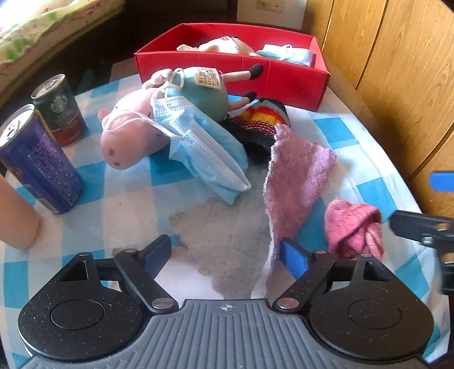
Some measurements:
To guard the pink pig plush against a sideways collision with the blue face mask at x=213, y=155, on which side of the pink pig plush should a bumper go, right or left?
Right
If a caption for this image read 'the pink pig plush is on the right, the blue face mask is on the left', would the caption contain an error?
Yes
